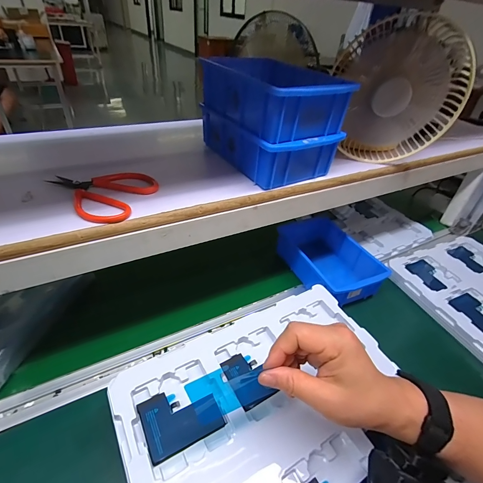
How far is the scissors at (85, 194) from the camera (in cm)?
34.1
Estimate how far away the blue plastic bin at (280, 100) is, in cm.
40.2
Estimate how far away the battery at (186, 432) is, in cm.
30.6
